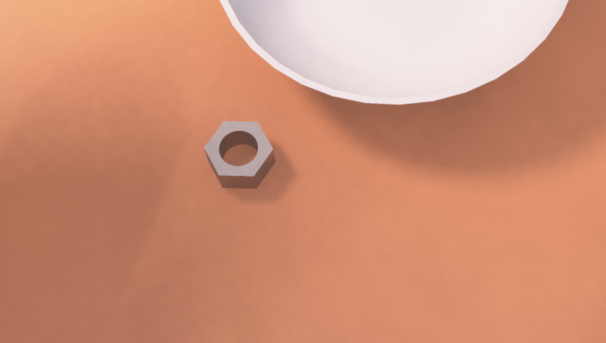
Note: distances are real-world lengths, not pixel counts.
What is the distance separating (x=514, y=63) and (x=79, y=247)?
0.652 ft

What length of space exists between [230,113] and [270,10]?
0.163ft

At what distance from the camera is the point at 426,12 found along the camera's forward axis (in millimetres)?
580

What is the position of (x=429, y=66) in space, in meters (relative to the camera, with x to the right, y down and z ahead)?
(0.056, -0.046, 0.565)

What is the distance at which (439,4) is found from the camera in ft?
1.907

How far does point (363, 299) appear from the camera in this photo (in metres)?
0.530

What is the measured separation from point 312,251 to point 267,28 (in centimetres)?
10.1

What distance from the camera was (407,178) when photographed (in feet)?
1.808

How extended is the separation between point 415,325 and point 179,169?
124mm

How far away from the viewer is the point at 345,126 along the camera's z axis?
1.847 ft

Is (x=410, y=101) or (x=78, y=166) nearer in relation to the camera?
(x=410, y=101)

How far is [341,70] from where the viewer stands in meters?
0.563

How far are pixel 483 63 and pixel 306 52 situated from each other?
77mm

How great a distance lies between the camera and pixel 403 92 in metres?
0.545

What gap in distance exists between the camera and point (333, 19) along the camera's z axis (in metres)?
0.581

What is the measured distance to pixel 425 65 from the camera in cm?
56.7

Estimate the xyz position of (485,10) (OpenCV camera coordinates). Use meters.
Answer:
(0.082, -0.073, 0.578)

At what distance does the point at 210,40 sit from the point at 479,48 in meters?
0.122

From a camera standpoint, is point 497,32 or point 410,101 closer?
point 410,101

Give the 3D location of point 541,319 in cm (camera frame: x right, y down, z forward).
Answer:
(9.7, 6.0, 52.2)
